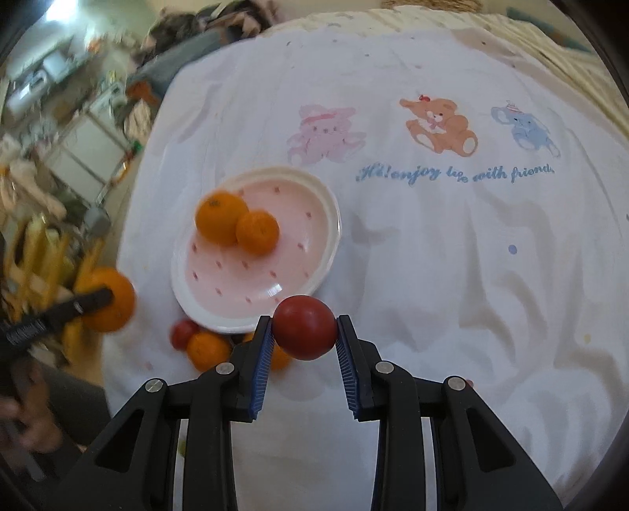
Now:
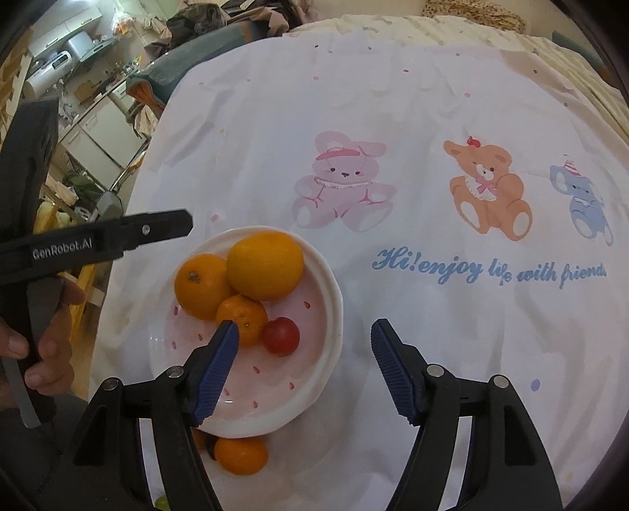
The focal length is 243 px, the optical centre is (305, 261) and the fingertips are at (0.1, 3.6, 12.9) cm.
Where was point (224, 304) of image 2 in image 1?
[242, 219]
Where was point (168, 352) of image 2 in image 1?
[189, 282]
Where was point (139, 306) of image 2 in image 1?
[157, 254]
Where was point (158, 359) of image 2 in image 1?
[181, 287]
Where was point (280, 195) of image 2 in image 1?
[276, 149]
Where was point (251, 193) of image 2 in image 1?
[251, 152]
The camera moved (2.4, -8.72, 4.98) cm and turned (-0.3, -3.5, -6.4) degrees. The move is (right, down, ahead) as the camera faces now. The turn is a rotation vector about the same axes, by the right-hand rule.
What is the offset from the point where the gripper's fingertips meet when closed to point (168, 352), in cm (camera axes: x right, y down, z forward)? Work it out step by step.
Same point in image 1: (189, 282)
Lens distortion: too large to triangulate
Depth by eye ≈ 20.8 cm
Right of the camera ≈ -14.1 cm
Down from the camera ≈ 9.4 cm
From the fingertips = (right, down, depth) − fingertips = (-14.1, 9.4, 20.8) − (0.1, 3.6, 12.9) = (-14.2, 5.8, 7.9) cm
Is that point where the fingertips would close? no
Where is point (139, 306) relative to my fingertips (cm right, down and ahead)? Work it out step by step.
Same point in image 1: (157, 254)
Lens distortion: too large to triangulate
Depth by eye ≈ 24.2 cm
Right of the camera ≈ -20.1 cm
Down from the camera ≈ 5.4 cm
From the fingertips = (right, down, depth) − fingertips = (-20.1, 5.4, 24.2) − (0.1, 3.6, 12.9) = (-20.2, 1.8, 11.3) cm
Is that point where the fingertips would close? no
